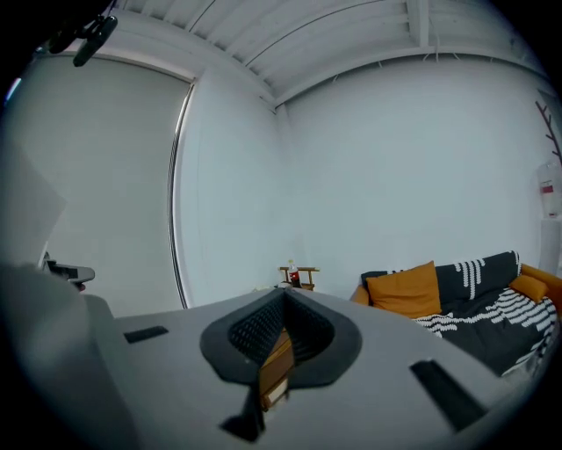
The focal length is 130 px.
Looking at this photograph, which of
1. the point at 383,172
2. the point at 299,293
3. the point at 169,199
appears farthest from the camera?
the point at 383,172

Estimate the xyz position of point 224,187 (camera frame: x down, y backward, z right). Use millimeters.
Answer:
(-239, -798, -380)

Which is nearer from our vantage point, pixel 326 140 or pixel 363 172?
pixel 363 172

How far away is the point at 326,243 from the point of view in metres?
1.173

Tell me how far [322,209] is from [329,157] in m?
0.517

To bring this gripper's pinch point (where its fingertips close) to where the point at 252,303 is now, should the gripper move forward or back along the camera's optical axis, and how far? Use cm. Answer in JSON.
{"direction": "back", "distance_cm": 2.6}

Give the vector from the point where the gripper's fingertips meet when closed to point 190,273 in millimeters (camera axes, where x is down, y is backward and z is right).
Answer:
(189, -451, -454)

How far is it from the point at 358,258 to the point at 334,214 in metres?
0.437

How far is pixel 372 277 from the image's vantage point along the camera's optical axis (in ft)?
2.907

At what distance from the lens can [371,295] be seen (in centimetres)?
76.3

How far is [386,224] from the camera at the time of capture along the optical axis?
91.8 cm

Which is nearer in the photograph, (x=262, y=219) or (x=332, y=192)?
(x=262, y=219)

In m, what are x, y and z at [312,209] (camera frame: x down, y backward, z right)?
(-0.145, -1.251, 0.275)

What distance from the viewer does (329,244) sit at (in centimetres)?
115.5

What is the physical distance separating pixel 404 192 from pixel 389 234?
1.198ft

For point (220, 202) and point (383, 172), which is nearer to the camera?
point (220, 202)

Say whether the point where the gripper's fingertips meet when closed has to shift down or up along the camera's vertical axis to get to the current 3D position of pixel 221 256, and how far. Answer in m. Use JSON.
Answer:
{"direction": "down", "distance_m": 0.127}

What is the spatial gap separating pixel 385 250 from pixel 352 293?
0.465m

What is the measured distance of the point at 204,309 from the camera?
0.067m

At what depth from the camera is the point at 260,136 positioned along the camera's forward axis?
3.839 feet

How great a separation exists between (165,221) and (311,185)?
4.003ft

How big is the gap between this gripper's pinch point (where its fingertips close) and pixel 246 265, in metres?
0.796

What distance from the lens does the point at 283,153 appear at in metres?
1.415

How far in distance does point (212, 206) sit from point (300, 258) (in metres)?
0.921

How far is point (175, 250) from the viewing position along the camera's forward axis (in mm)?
655

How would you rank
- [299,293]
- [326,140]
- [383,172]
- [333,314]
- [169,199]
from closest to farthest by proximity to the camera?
[333,314] < [299,293] < [169,199] < [383,172] < [326,140]

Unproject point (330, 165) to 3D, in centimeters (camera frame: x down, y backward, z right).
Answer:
(-56.3, -116.7, 44.8)
